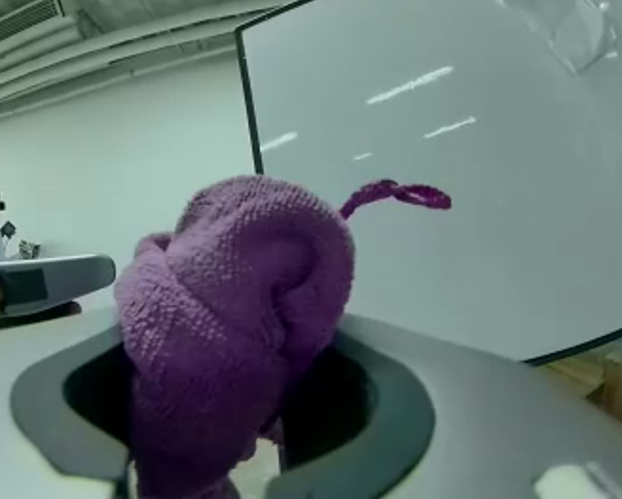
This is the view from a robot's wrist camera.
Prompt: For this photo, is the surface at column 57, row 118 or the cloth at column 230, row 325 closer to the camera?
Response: The cloth at column 230, row 325 is nearer.

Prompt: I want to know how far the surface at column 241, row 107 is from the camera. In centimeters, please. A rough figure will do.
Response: I'd estimate 186 cm.

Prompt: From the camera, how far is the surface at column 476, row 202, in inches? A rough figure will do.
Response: It's roughly 22 in from the lens.

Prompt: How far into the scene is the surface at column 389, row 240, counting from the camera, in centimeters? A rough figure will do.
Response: Close to 60 cm.

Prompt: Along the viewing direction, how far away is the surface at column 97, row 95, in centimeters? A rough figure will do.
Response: 167 cm.

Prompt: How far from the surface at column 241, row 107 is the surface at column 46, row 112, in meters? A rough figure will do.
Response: Just about 1.84 m.

